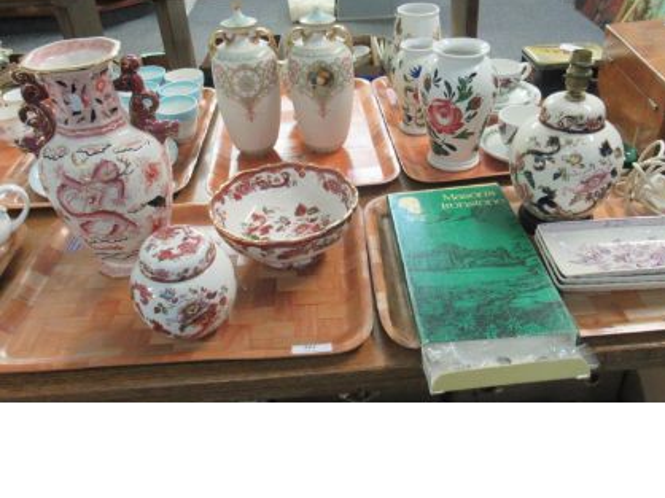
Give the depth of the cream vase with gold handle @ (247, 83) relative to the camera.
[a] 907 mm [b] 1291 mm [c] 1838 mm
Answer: [b]
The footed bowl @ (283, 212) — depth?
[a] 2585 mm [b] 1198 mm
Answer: [b]
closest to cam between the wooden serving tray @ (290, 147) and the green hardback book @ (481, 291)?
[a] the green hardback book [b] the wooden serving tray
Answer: [a]
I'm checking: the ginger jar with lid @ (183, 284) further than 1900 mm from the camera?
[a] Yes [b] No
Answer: [b]
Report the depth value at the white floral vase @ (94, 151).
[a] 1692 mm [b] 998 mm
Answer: [b]
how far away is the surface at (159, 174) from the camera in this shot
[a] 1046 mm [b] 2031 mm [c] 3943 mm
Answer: [a]
